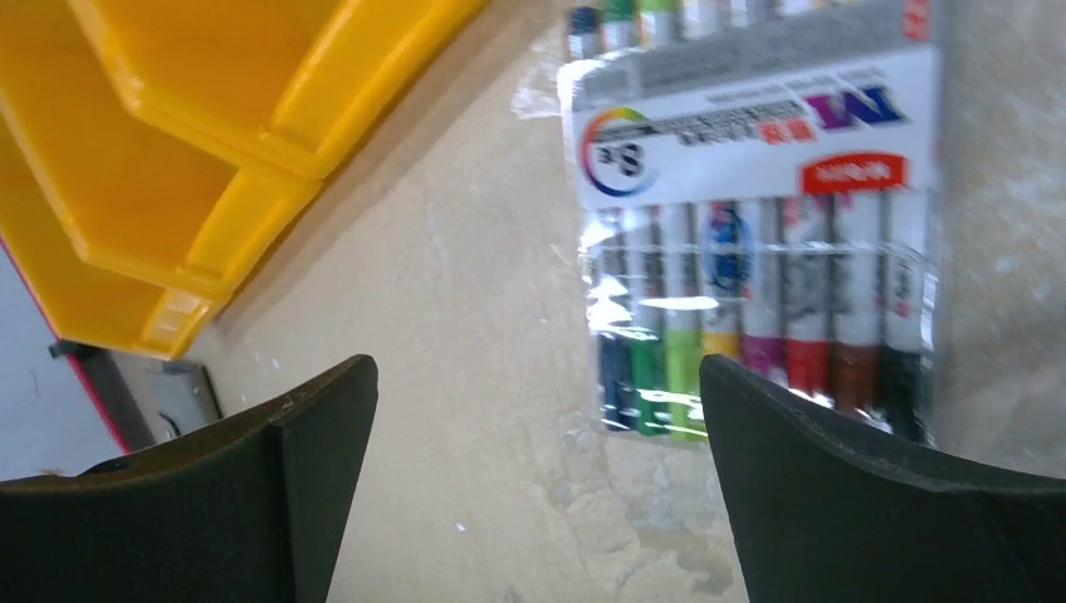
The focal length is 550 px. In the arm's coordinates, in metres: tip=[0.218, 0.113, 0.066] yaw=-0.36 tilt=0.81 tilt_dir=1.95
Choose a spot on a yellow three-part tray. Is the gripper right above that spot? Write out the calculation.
Yellow three-part tray: at (190, 106)
Spot straight below the gripper: (630, 312)
Gap right in the picture ≈ -0.134 m
Gap up in the picture ≈ 0.069 m
Picture right, in the arm's axes = (cos(yaw), sin(yaw)) = (cos(-0.36), sin(-0.36)) = (0.936, -0.352)
Picture up, in the arm's axes = (-sin(yaw), cos(yaw)) = (0.352, 0.936)
Move = gap right × picture right + gap up × picture up = -0.134 × (0.936, -0.352) + 0.069 × (0.352, 0.936) = (-0.101, 0.112) m
Goal = tip + move = (0.218, 0.113) + (-0.101, 0.112) = (0.117, 0.225) m
Length of the move = √((-0.101)² + 0.112²) = 0.151 m
Lined up (within 0.02 m)? 0.151 ≥ 0.02, so no
